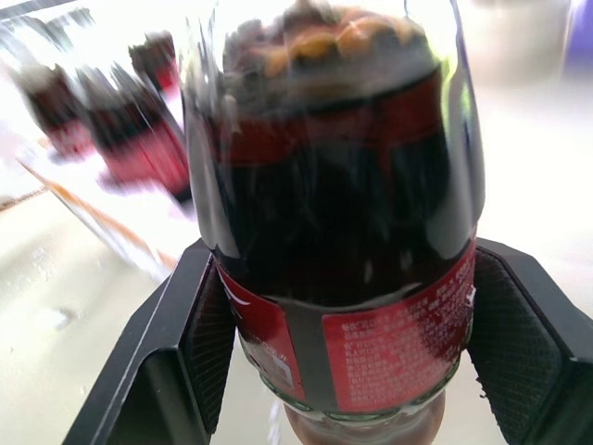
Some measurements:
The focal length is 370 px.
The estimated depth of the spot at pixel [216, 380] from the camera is 6.9 cm.
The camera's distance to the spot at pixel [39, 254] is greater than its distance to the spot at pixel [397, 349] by 30.8 cm.
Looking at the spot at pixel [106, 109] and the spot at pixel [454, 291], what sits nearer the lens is the spot at pixel [454, 291].
